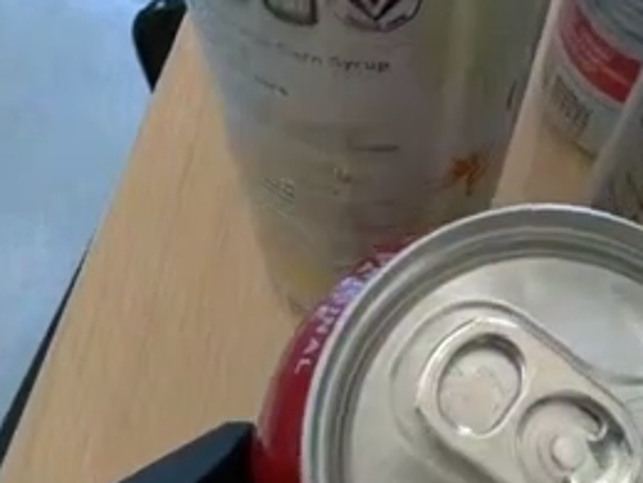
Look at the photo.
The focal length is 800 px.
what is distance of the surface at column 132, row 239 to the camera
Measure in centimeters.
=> Its depth is about 22.8cm.
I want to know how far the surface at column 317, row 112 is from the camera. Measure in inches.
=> Its depth is about 4.5in.
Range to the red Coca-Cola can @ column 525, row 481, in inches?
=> It's about 2.9in away.
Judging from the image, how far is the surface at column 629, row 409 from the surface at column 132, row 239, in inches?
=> Estimated: 6.8in.
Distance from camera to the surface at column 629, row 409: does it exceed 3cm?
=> yes
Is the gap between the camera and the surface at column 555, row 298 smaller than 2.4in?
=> no
